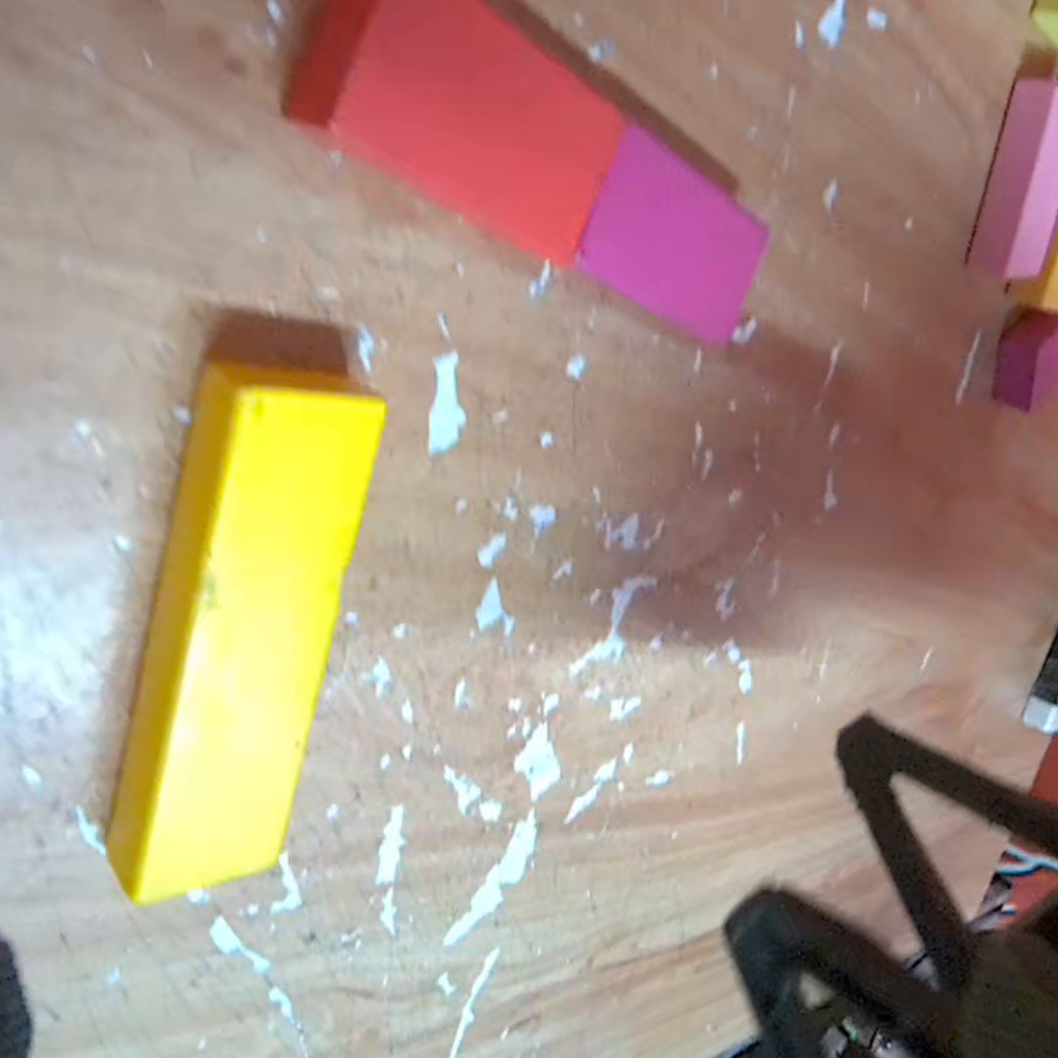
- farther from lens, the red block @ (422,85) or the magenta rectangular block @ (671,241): The magenta rectangular block
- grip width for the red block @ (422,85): 30 millimetres
